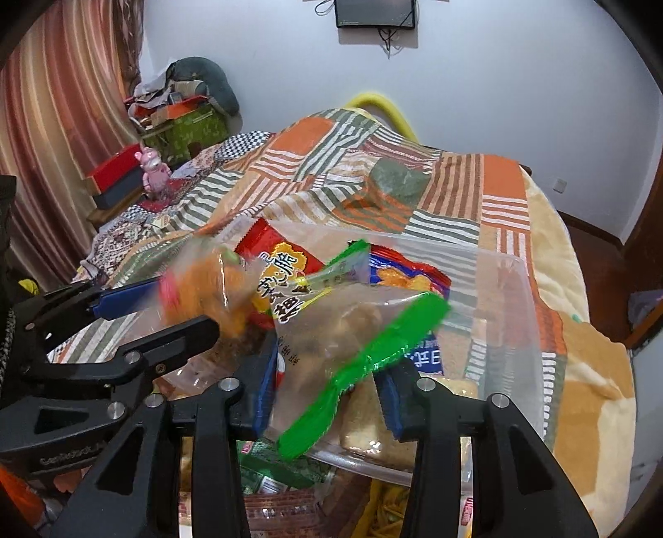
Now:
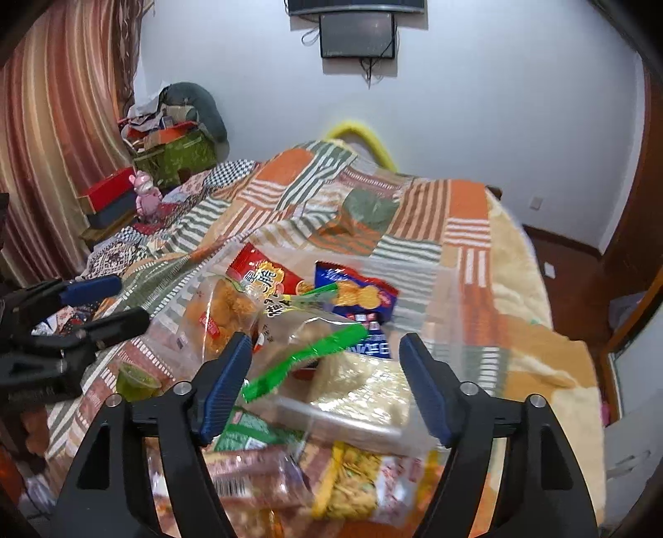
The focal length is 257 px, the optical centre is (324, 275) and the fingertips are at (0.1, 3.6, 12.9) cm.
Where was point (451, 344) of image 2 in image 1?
[506, 346]
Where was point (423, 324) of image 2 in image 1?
[473, 321]
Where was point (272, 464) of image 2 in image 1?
[297, 518]
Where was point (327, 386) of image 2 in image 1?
[367, 414]
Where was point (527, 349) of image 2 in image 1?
[578, 353]
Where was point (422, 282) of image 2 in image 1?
[465, 267]
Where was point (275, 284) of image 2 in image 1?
[296, 272]
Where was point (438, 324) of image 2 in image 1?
[489, 321]
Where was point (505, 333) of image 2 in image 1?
[560, 334]
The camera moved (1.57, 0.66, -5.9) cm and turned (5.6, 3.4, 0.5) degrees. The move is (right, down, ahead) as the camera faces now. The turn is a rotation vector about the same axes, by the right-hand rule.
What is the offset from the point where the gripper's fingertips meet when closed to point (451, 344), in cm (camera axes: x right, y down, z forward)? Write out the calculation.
In image 1: (506, 346)
Lens distortion: too large to triangulate
Depth ≈ 23.7 cm
Right of the camera ≈ 13.3 cm
Down from the camera ≈ 7.2 cm
From the fingertips = (right, down, depth) − fingertips = (13.3, 7.2, 23.7) − (0.1, 3.6, 12.9) = (13.2, 3.6, 10.8) cm
Would the fingertips close on that exact spot? no
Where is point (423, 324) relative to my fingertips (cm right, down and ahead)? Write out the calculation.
In image 1: (473, 321)
Lens distortion: too large to triangulate
Depth ≈ 26.4 cm
Right of the camera ≈ 10.9 cm
Down from the camera ≈ 5.4 cm
From the fingertips = (right, down, depth) − fingertips = (10.9, 5.4, 26.4) − (0.1, 3.6, 12.9) = (10.8, 1.8, 13.5) cm
Would the fingertips close on that exact spot? no
